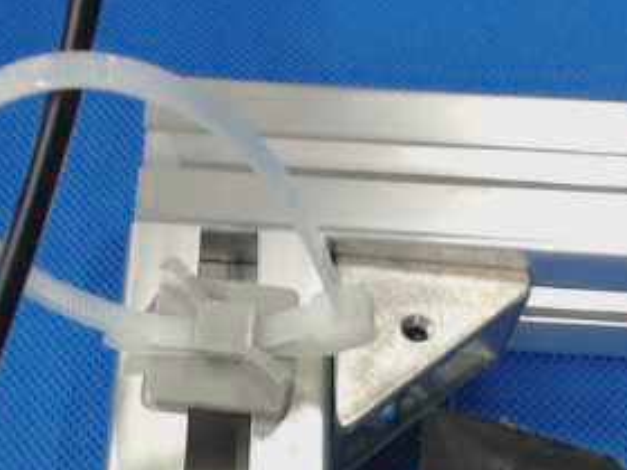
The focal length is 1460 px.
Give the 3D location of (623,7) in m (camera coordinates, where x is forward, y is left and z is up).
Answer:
(0.286, -0.058, 0.042)

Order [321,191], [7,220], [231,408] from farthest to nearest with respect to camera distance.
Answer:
[7,220] → [321,191] → [231,408]

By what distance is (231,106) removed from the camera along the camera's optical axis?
22.3 cm

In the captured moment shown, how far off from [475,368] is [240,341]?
4.8cm

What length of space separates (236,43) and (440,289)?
3.19 inches

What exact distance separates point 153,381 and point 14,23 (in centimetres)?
10.6

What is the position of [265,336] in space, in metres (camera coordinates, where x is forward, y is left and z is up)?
(0.193, 0.006, -0.013)

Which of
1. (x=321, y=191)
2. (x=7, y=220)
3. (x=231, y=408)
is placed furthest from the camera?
(x=7, y=220)

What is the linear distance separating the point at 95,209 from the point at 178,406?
2.62 inches

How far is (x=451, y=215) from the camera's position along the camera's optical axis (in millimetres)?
215

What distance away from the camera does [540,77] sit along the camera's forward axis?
0.274 metres

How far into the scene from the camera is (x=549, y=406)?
0.760 feet

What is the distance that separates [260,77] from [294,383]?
0.090 metres

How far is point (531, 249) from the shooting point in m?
0.213

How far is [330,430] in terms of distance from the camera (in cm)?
19.3

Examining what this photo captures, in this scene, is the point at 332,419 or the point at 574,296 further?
the point at 574,296

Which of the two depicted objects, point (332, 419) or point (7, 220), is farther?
point (7, 220)

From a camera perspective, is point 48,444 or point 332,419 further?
point 48,444

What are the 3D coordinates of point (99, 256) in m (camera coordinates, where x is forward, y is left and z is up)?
(0.241, 0.035, -0.003)

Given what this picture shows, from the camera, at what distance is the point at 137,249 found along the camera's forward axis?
0.678 ft

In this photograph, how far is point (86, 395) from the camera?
226 mm

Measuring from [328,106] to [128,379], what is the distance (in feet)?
0.185

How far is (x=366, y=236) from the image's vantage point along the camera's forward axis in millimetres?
212
